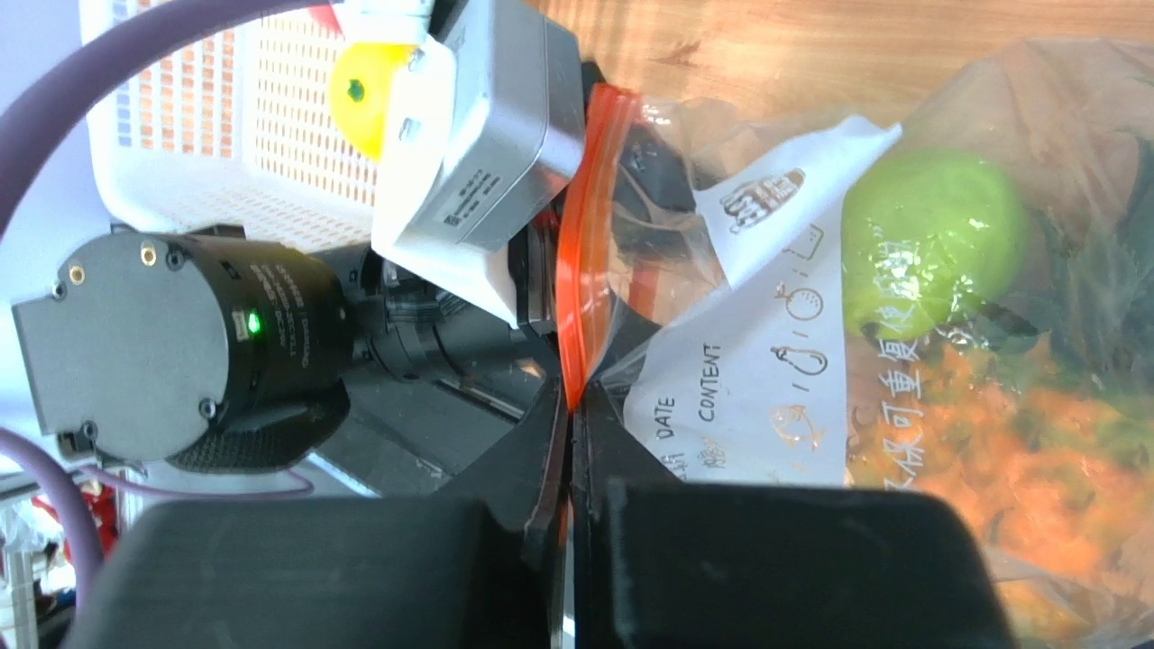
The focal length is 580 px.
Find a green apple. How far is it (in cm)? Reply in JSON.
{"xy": [935, 226], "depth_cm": 24.4}
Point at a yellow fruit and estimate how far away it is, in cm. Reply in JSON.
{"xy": [366, 66], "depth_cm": 31.7}
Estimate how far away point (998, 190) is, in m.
0.24
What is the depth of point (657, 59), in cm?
31.0
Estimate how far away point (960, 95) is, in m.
0.24
